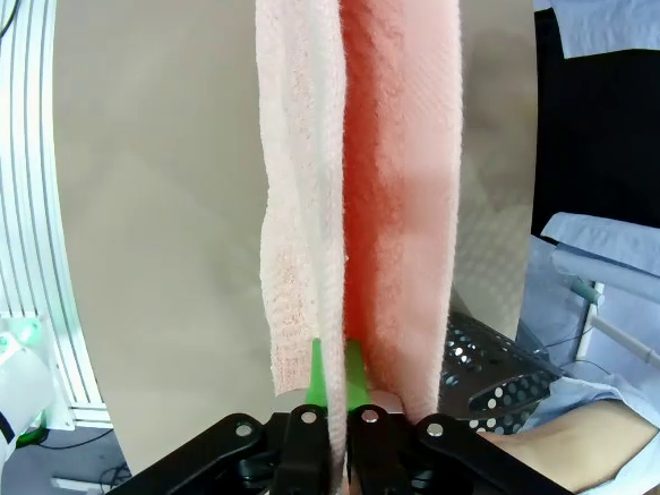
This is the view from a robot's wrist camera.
What's the 3D distance point x=176, y=369 to point x=539, y=37?
[1] 108.1 cm
[2] 64.9 cm
[2] 64.9 cm
What's the z-distance of point x=163, y=90 from the camera?
[1] 20.0 cm
[2] 39.6 cm
[3] 10.1 cm
[2] 39.6 cm
For this image, determine the depth of point x=627, y=185.
[1] 79.1 cm
[2] 373.4 cm
[3] 36.4 cm
[4] 171.8 cm
[3] 36.4 cm
Distance of point x=597, y=163 from the lens?
[1] 20.1 cm
[2] 10.0 cm
[3] 40.1 cm
[4] 5.0 cm
[3] 40.1 cm
I'm wondering how far point x=163, y=90 is from point x=588, y=111.
[1] 48.6 cm
[2] 25.8 cm
[1] 48.6 cm
Depth estimate for point x=176, y=369, please.
[1] 21.9 cm
[2] 48.2 cm
[3] 14.8 cm
[4] 32.5 cm
[2] 48.2 cm
What distance is there between point x=494, y=299 and point x=627, y=185?
[1] 14.7 cm
[2] 39.8 cm
[3] 65.5 cm
[4] 24.2 cm
[4] 24.2 cm
i need the depth for point x=494, y=299
[1] 53.4 cm
[2] 107.4 cm
[1] 53.4 cm
